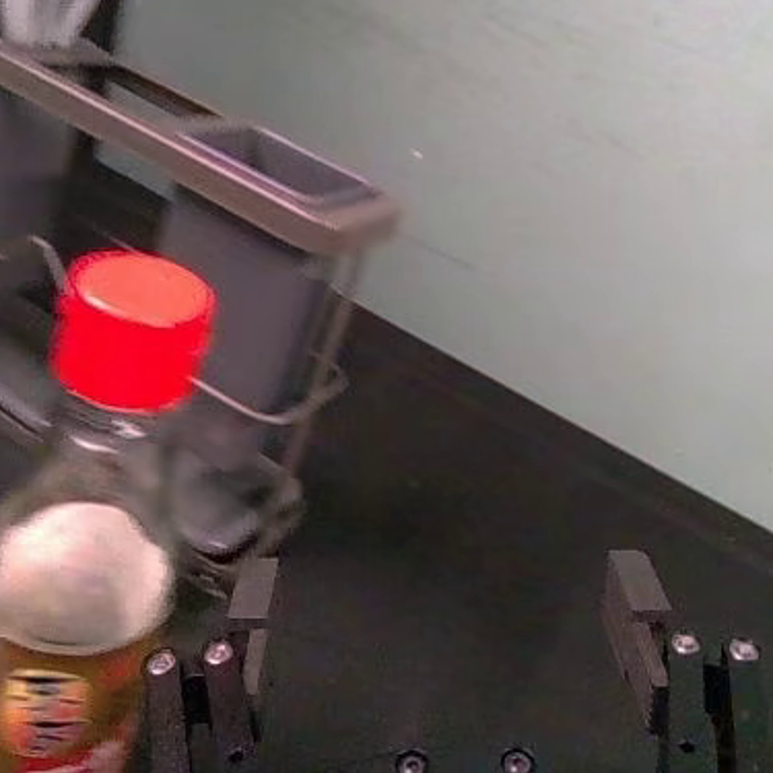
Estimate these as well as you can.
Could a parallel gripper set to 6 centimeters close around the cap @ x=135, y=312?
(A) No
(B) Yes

B

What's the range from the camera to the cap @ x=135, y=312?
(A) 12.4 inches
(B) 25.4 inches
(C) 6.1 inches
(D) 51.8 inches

C

